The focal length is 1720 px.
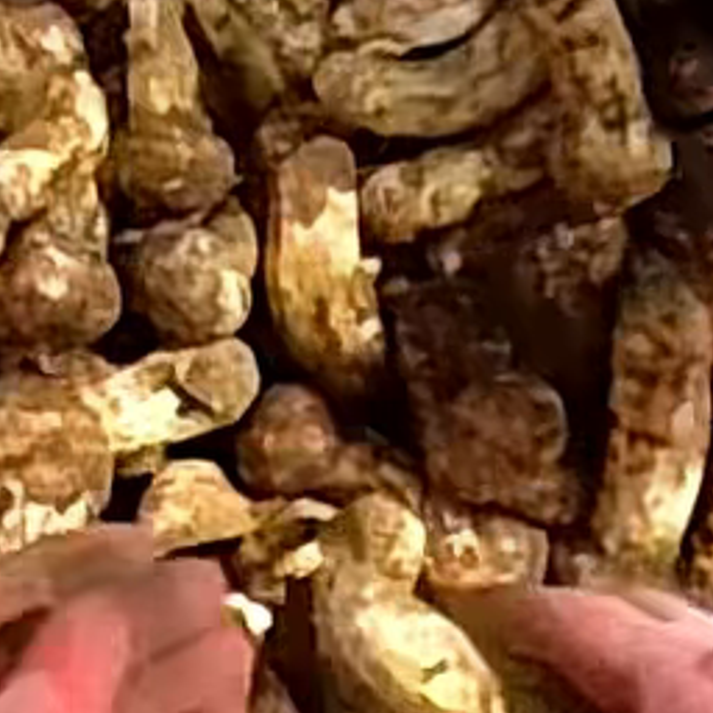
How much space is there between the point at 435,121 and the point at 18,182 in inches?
5.10

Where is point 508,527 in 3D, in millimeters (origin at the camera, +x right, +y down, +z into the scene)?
(50, 57, 570)

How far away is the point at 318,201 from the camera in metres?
0.55

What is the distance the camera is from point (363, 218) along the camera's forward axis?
21.96 inches

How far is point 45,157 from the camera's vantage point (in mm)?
522

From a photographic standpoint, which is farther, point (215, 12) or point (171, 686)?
point (215, 12)

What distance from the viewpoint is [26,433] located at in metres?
0.51

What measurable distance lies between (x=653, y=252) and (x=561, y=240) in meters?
0.03

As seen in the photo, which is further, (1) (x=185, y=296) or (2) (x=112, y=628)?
(1) (x=185, y=296)

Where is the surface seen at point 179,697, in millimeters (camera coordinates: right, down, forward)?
(-43, 82, 408)

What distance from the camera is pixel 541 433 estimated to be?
0.53m

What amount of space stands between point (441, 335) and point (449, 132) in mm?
63

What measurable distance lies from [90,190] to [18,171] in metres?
0.04

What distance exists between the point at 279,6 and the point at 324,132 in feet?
0.14

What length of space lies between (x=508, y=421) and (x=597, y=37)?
0.12 metres

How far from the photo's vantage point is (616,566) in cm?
56.5

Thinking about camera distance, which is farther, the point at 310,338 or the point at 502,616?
the point at 310,338

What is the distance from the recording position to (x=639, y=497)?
55.6cm

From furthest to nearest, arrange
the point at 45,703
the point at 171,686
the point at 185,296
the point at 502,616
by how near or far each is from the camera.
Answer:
the point at 185,296
the point at 502,616
the point at 171,686
the point at 45,703

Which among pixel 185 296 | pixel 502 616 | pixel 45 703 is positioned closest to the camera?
pixel 45 703

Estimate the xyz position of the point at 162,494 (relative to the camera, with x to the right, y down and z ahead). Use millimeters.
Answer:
(-61, 44, 543)

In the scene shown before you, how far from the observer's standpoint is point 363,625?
47.2 centimetres

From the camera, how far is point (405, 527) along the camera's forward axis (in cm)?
52.0
